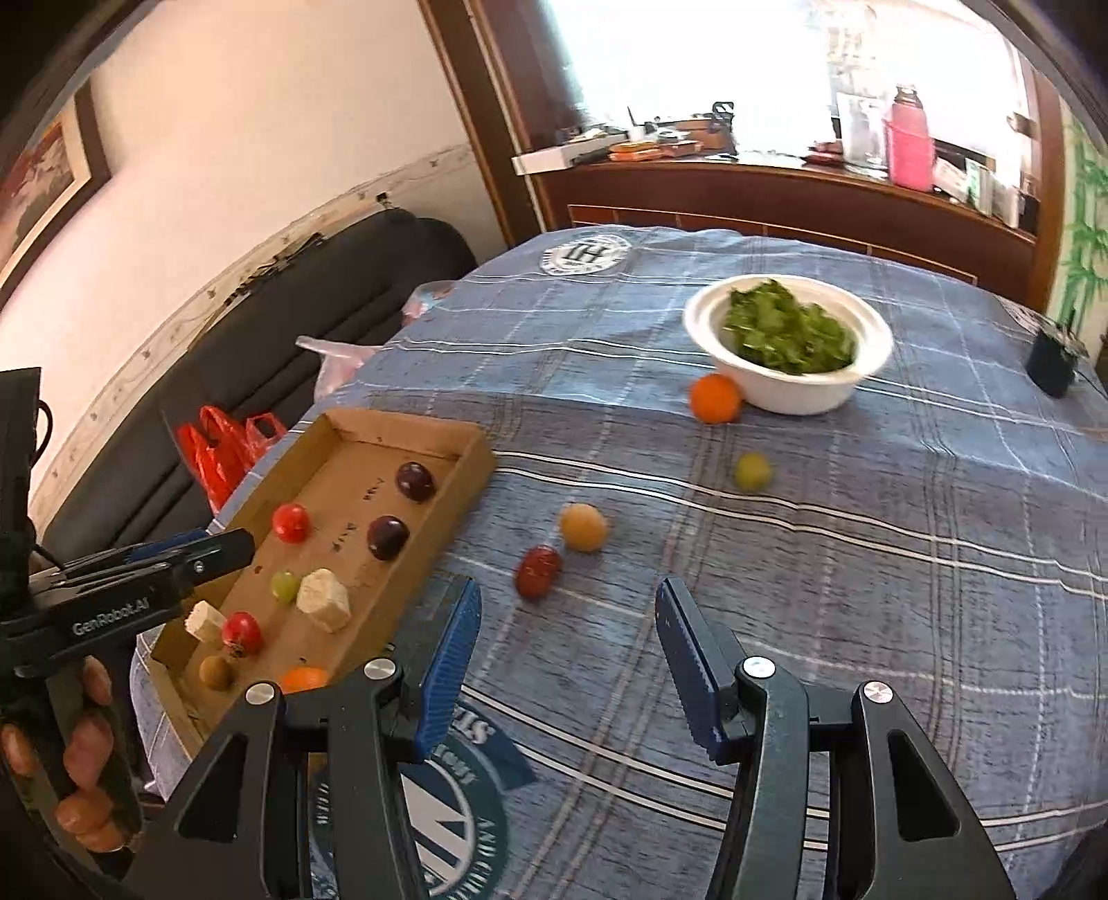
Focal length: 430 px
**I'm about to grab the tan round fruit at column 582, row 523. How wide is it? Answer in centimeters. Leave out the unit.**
2.6

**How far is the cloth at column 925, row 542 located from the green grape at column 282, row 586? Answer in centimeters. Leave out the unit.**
41.0

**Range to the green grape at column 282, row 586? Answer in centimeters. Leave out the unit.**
24.6

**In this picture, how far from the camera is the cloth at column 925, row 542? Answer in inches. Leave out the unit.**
6.9

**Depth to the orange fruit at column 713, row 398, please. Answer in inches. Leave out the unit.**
10.1

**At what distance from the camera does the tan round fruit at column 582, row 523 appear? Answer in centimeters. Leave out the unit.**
22.6

